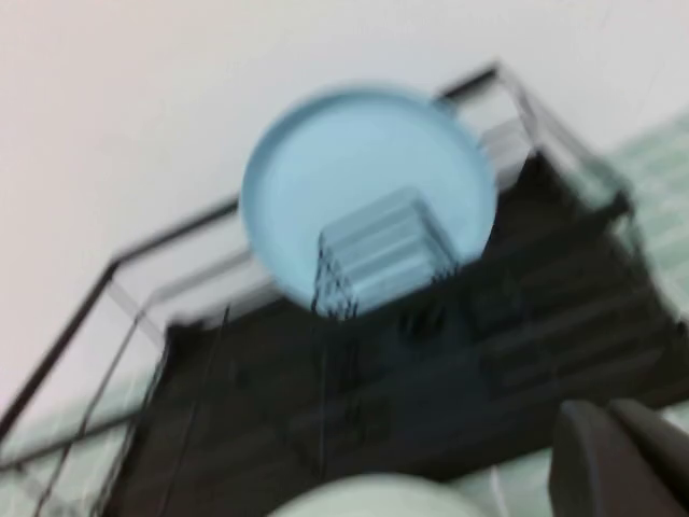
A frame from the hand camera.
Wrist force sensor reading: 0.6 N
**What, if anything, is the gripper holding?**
The gripper does not appear to be holding anything, as only a dark part of it is visible at the lower right.

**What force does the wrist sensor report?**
0.6 N

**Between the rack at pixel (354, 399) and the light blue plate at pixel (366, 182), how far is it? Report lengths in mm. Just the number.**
166

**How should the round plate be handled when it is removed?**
It should be gripped gently by its rim and lifted clear of the surrounding wires before being moved sideways.

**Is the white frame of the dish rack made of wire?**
The frame of the dish rack does appear to be wire, but it is black rather than white.

